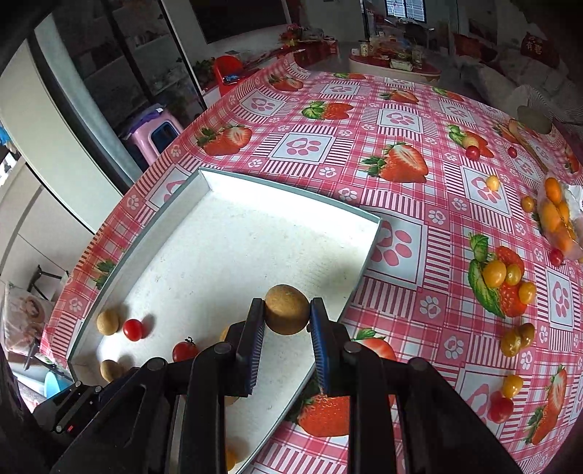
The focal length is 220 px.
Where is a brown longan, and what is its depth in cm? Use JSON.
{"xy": [287, 308], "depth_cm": 11.0}
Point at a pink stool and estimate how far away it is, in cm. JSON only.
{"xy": [156, 134], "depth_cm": 103.1}
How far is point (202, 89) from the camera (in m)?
1.488
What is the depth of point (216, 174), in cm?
22.9
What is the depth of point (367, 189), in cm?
21.8
